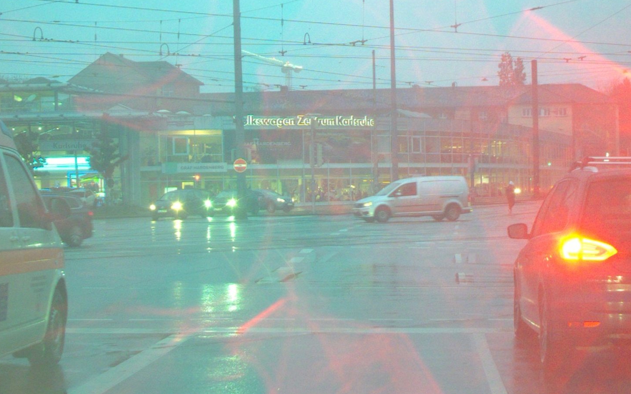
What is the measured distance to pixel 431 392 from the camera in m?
11.8

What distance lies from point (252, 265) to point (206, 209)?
328 centimetres

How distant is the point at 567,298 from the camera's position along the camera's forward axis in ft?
38.7

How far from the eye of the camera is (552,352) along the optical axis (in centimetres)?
1174

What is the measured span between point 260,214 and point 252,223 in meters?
0.57

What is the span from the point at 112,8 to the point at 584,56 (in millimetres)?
6365

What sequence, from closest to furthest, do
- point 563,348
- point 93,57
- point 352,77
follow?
point 563,348
point 93,57
point 352,77

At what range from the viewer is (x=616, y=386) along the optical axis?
38.2ft

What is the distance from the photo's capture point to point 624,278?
11.7m

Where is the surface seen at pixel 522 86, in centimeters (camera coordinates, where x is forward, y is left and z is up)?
(2026, -281, 149)

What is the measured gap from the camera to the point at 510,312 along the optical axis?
39.2 feet

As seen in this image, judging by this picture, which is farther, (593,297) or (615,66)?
(615,66)

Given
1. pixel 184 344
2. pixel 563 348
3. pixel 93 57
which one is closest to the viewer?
pixel 563 348

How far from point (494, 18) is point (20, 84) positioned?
639 centimetres

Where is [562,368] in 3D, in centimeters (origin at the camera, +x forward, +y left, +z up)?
(1183, -197, -136)

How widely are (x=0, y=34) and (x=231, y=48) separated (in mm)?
47840

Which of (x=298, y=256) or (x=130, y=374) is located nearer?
(x=130, y=374)

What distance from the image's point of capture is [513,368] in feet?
38.8

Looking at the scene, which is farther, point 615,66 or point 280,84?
point 280,84

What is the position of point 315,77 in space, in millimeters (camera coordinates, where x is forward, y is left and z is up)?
(67523, 13, 5394)

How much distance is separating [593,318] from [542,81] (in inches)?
351

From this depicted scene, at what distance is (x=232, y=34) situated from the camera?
221ft

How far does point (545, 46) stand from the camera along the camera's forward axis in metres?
20.3
